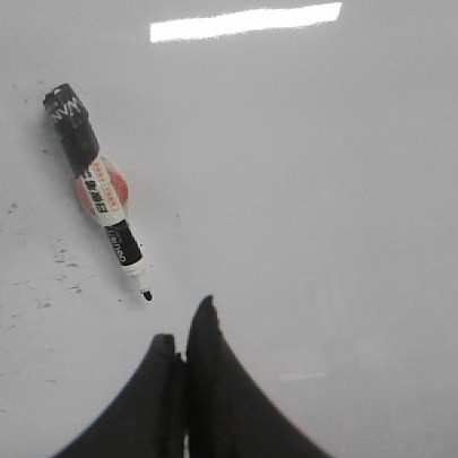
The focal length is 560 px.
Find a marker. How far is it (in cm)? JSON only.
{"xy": [101, 183], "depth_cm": 31.2}
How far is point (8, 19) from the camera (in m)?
0.301
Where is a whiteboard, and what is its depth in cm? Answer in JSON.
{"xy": [339, 178], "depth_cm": 35.5}
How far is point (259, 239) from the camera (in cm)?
36.4
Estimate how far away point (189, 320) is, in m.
0.378
